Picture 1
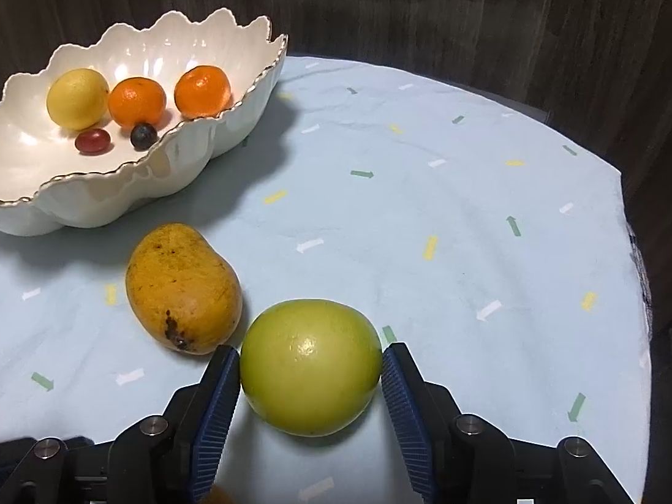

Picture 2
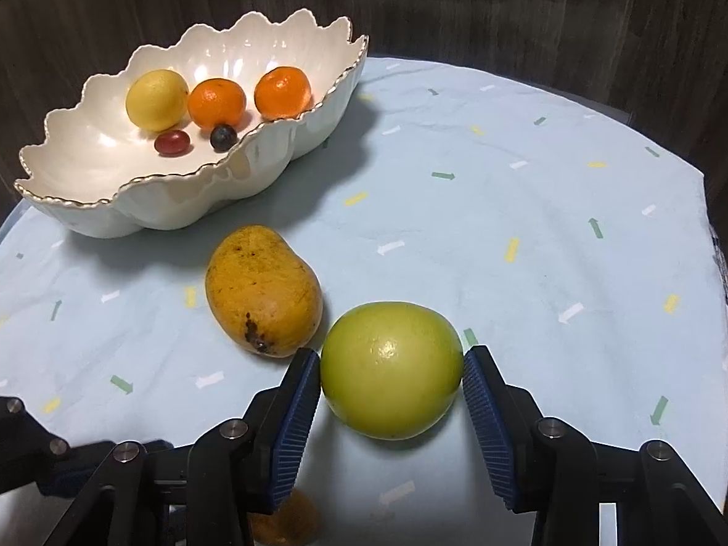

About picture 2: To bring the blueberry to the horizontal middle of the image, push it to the right.
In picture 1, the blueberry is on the left.
